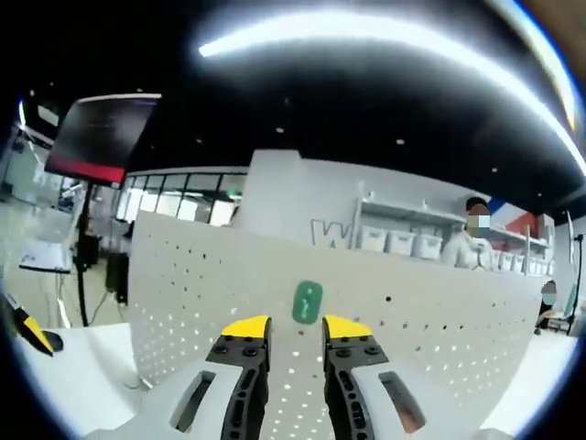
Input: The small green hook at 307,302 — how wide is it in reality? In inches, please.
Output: 1.0 inches
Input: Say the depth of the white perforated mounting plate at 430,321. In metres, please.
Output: 0.146 metres
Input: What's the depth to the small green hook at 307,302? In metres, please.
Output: 0.178 metres
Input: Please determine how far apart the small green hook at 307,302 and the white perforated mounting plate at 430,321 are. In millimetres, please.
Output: 133 millimetres
